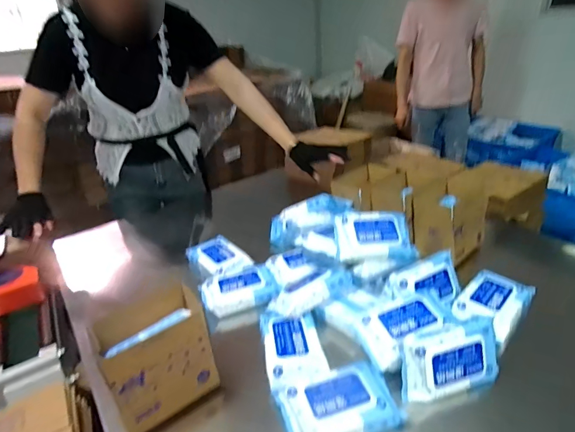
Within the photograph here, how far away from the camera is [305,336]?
68.5 cm

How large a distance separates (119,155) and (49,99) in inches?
9.49

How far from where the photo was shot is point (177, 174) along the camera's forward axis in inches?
51.46

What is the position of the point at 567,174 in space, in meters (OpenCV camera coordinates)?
(1.360, -0.203, 1.812)

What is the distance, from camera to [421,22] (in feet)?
6.07

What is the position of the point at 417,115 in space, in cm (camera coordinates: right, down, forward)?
(72.9, -56.5, 208.9)

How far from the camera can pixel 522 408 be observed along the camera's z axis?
3.981 feet

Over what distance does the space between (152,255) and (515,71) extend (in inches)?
95.24

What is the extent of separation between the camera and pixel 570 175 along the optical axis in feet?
5.88

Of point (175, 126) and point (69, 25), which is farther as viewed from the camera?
point (175, 126)

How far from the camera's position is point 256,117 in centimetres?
105.6

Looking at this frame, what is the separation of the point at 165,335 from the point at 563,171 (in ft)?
6.66

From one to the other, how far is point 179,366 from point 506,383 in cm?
119.9

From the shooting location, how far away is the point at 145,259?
1371 millimetres

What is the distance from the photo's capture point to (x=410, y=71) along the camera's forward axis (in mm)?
2024

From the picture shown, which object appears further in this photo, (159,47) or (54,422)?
(159,47)

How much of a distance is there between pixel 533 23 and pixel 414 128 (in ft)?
3.21

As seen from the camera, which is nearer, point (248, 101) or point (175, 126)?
point (248, 101)

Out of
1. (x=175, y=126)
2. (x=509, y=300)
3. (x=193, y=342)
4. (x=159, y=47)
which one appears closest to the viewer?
(x=193, y=342)

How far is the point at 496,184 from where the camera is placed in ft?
3.67

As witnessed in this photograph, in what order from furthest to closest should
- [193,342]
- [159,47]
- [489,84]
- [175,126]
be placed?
[489,84] → [175,126] → [159,47] → [193,342]

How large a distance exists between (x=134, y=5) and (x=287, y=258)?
75.7 cm

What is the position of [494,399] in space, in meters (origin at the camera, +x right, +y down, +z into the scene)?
(0.716, 0.635, 1.290)
